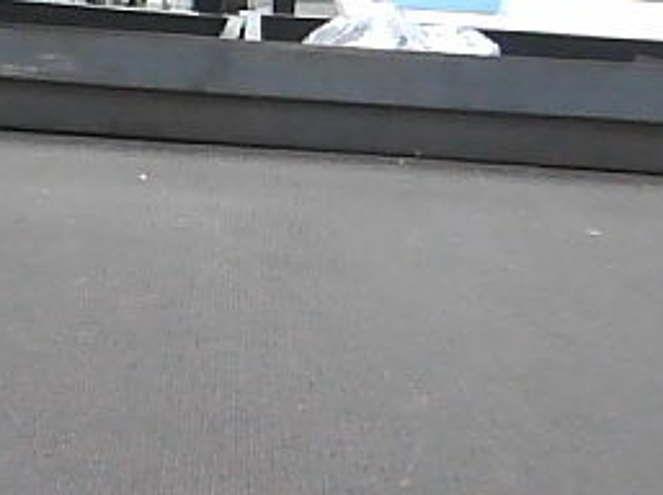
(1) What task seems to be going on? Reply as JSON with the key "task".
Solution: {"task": "unclear; no object is being handled in view"}
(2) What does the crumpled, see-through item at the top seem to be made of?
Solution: It seems to be made of thin, clear plastic.
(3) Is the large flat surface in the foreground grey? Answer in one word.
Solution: Yes
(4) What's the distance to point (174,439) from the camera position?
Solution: Point (174,439) sits about 0.505 m away.
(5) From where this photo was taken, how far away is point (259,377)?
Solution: The camera is 0.571 m from point (259,377).
